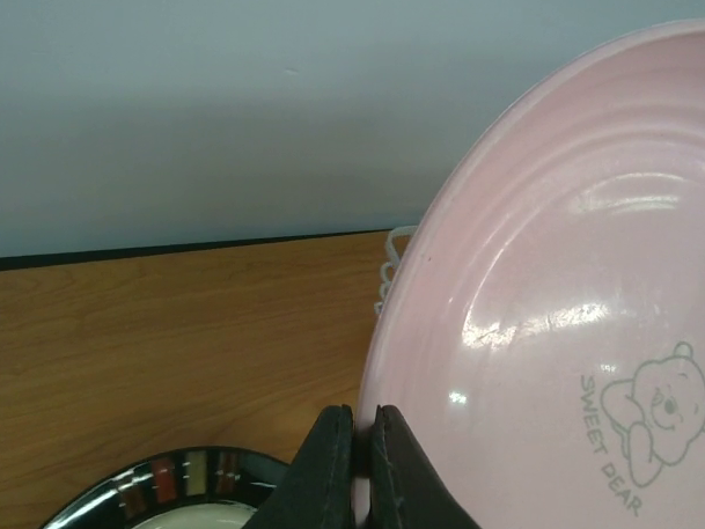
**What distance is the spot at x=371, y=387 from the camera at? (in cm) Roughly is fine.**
10

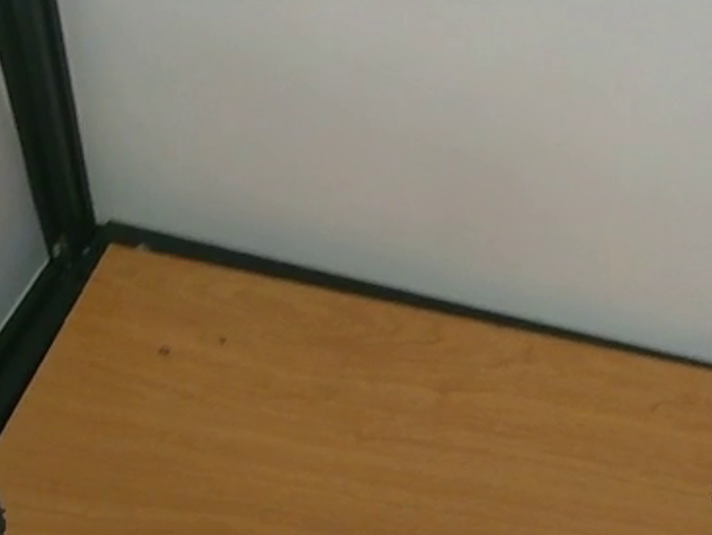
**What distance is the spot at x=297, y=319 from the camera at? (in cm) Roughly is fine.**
50

